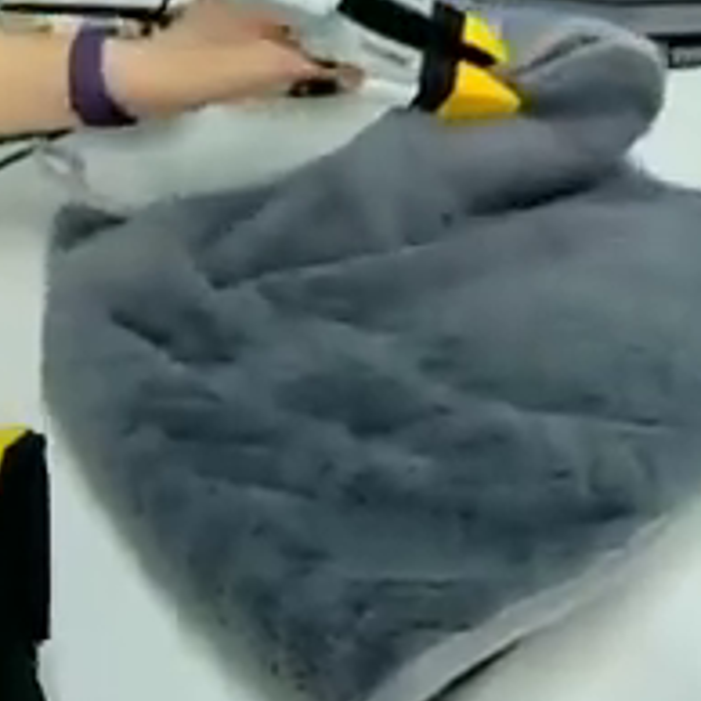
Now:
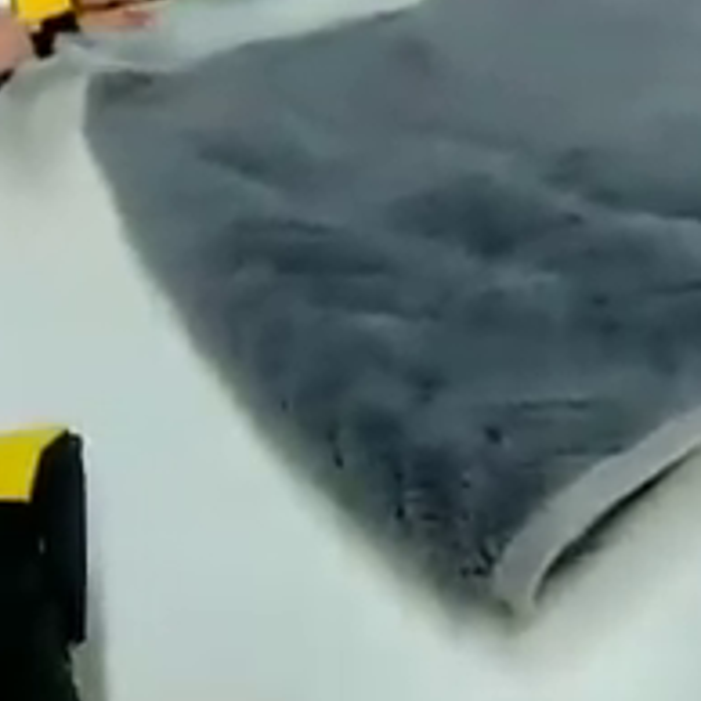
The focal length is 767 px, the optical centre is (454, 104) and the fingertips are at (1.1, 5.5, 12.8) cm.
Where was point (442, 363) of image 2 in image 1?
[317, 537]
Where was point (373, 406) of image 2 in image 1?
[252, 575]
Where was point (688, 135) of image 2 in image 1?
[561, 323]
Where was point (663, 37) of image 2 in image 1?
[543, 217]
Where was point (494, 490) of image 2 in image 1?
[356, 656]
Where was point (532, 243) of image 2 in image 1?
[407, 430]
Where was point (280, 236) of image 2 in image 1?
[178, 401]
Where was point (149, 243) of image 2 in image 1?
[57, 397]
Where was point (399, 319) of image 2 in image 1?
[279, 494]
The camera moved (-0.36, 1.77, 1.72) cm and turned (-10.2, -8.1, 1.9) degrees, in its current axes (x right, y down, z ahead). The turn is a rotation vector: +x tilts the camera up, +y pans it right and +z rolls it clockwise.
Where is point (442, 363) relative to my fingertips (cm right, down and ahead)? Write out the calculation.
Match in image 1: (317, 537)
Lens distortion: too large to triangulate
Estimated depth ≈ 15.8 cm
Right of the camera ≈ -0.3 cm
Down from the camera ≈ 5.6 cm
From the fingertips = (right, down, depth) - fingertips = (-0.3, 5.6, 15.8) - (1.1, 5.5, 12.8) = (-1.4, 0.1, 3.0) cm
If I closed now, would that point be between the fingertips? no
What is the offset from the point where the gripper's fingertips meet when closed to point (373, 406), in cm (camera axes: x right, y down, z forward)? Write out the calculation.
Match in image 1: (252, 575)
Lens distortion: too large to triangulate
Estimated depth ≈ 14.8 cm
Right of the camera ≈ -1.7 cm
Down from the camera ≈ 6.2 cm
From the fingertips = (right, down, depth) - fingertips = (-1.7, 6.2, 14.8) - (1.1, 5.5, 12.8) = (-2.8, 0.7, 2.0) cm
If I closed now, would that point be between the fingertips? no
